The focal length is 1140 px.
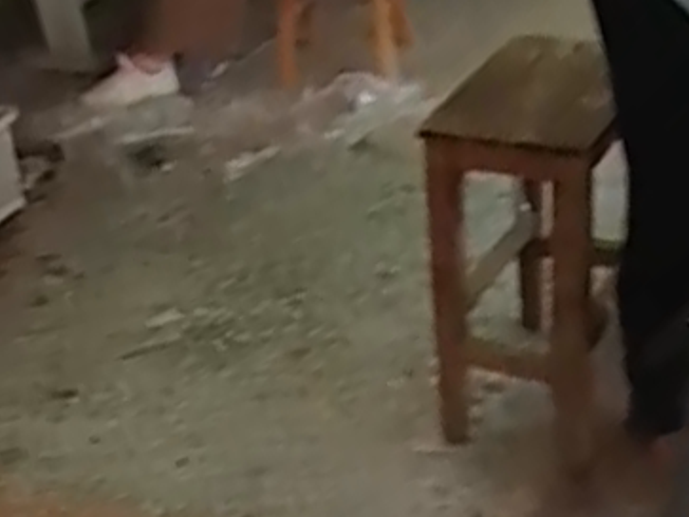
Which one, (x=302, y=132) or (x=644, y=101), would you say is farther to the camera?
(x=302, y=132)

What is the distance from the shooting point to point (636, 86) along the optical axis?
1.303 meters

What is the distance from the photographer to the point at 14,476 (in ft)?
5.939

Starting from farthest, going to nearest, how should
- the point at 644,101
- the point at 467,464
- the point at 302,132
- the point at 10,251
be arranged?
1. the point at 302,132
2. the point at 10,251
3. the point at 467,464
4. the point at 644,101

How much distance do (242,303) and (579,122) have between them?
3.260ft

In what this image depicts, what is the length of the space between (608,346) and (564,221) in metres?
0.227

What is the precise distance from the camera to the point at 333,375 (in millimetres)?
1922

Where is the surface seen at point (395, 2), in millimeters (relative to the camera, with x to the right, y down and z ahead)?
(129, -645, 2883)

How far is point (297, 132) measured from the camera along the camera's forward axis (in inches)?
106.36

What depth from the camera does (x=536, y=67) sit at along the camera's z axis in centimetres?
153.6

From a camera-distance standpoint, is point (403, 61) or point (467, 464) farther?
point (403, 61)

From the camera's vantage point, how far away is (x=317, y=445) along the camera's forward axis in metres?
1.791

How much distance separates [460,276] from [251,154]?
49.80 inches

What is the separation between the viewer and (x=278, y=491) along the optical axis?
165.5cm

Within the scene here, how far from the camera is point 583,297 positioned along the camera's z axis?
154.5cm

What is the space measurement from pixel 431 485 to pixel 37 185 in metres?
1.328

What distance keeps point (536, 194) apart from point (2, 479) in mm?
977

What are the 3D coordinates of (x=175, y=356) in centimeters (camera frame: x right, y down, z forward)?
(-30.7, 17.8, 205.9)

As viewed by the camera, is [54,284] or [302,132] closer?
[54,284]

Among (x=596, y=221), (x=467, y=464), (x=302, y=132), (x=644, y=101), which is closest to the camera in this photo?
(x=644, y=101)

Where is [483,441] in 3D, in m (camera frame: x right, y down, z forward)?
(0.212, 0.281, 1.750)

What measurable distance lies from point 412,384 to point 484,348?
33.4 cm

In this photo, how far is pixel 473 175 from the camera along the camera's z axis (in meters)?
1.395
